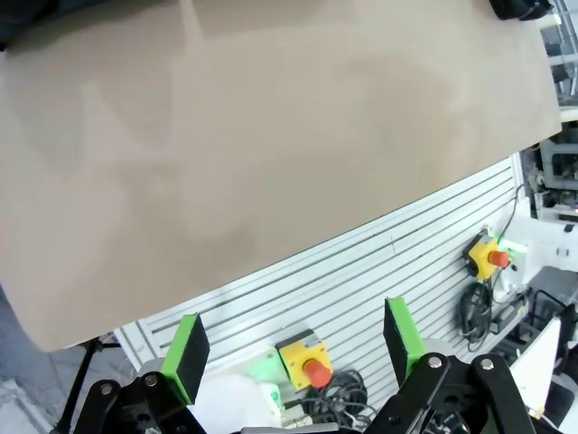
Question: Point (x=40, y=49) — depth?
Options: 253 millimeters | 129 millimeters | 494 millimeters
Answer: 253 millimeters

Question: I need to know which of point (x=160, y=22) and point (x=424, y=397) is farther from the camera.
Options: point (x=424, y=397) | point (x=160, y=22)
Answer: point (x=160, y=22)

Question: Is point (x=224, y=51) less than 190 millimeters from the camera?
Options: Yes | No
Answer: No

Question: Based on this photo, what's the distance between point (x=424, y=397) and point (x=512, y=14)?
Options: 1347 millimeters | 769 millimeters | 2360 millimeters
Answer: 769 millimeters

